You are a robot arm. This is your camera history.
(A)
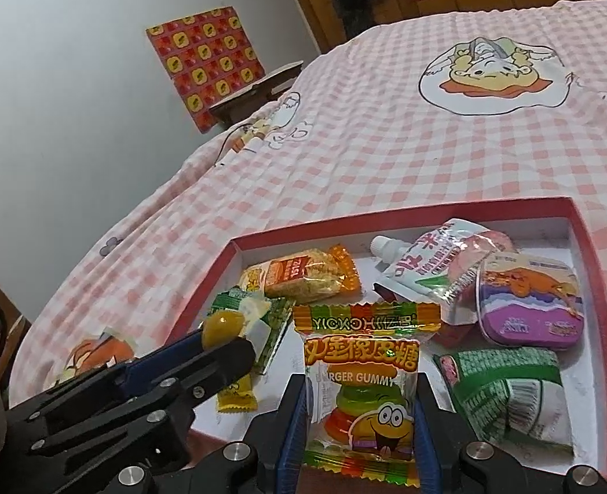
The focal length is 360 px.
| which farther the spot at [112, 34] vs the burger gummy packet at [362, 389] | spot at [112, 34] |
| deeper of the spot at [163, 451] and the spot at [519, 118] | spot at [519, 118] |
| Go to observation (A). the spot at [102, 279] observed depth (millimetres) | 486 |
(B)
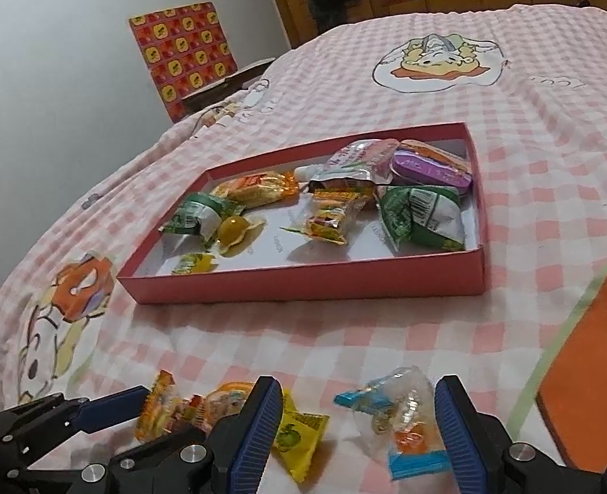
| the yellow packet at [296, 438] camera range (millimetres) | 138 |
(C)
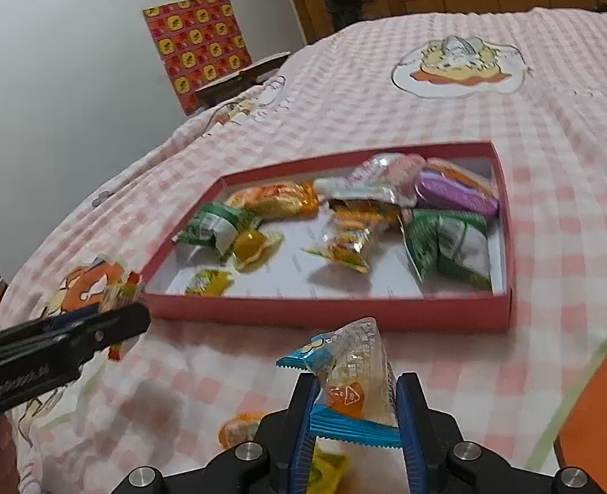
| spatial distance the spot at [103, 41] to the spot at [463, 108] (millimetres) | 1896 |
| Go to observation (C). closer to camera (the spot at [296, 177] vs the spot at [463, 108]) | spot at [296, 177] |
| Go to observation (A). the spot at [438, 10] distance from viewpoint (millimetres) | 2177 |
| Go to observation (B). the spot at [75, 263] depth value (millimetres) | 393 |
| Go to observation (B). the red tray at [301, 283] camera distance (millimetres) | 198 |
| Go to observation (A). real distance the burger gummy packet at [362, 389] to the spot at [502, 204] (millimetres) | 162 |
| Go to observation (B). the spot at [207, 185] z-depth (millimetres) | 384 |
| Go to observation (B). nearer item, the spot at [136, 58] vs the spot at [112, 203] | spot at [112, 203] |
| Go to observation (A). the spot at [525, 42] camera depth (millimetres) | 513 |
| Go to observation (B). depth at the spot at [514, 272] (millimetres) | 168 |
